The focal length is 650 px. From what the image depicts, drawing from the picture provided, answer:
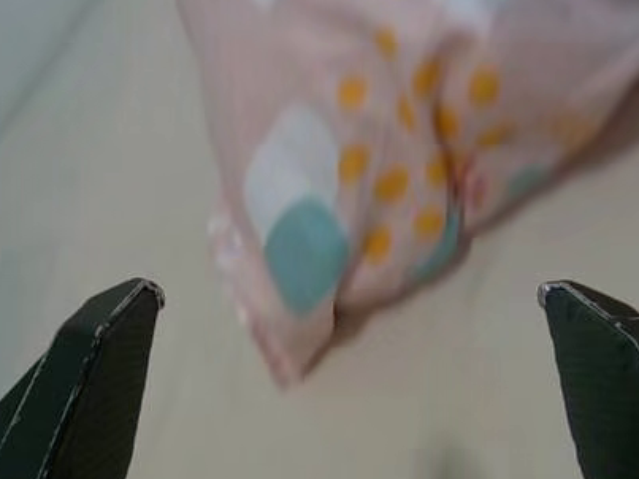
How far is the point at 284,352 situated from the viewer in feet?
1.018

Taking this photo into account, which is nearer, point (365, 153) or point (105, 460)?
point (105, 460)

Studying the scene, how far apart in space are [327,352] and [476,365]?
8.7cm

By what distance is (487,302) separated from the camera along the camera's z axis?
0.893ft

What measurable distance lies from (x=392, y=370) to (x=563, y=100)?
0.447 feet

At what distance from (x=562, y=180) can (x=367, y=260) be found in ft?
0.288

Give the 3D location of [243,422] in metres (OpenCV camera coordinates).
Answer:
(-0.041, 0.098, 0.350)

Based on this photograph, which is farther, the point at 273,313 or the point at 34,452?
the point at 273,313

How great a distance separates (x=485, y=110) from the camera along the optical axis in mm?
236

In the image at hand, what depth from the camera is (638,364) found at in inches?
3.29

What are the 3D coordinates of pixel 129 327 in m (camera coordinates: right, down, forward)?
(-0.028, 0.013, 0.095)

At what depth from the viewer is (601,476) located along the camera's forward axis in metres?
0.094

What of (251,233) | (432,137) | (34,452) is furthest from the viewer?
(251,233)

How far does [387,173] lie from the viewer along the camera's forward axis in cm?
25.7

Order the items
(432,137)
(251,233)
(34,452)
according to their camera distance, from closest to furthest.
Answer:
(34,452) < (432,137) < (251,233)

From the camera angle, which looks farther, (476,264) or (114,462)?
(476,264)

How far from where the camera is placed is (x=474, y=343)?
26.9cm

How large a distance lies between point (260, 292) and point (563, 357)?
210mm

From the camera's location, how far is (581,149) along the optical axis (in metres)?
0.270

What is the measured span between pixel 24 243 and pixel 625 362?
792mm

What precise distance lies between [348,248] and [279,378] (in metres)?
0.094

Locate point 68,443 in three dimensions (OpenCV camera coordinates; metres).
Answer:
(-0.028, 0.023, 0.072)

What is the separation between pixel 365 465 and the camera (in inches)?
11.05
